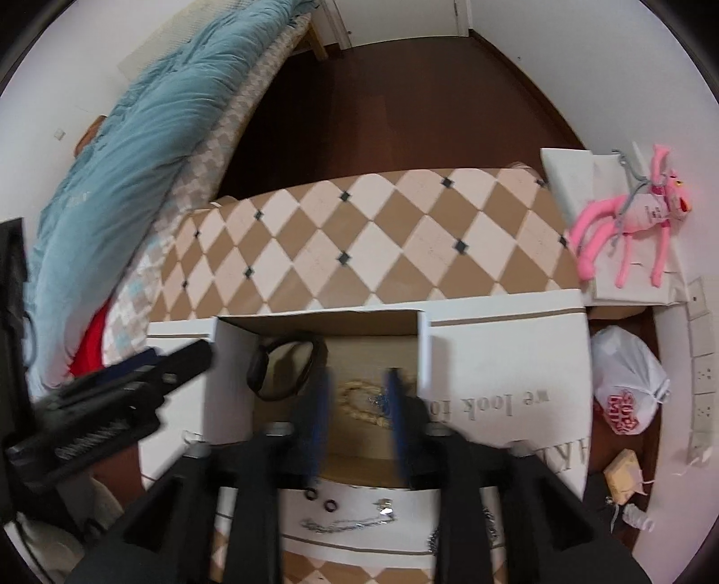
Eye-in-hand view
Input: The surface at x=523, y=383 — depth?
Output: Approximately 20.8 centimetres.
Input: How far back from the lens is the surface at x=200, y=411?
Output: Approximately 28.2 centimetres.
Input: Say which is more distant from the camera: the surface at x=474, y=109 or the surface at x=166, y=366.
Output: The surface at x=474, y=109.
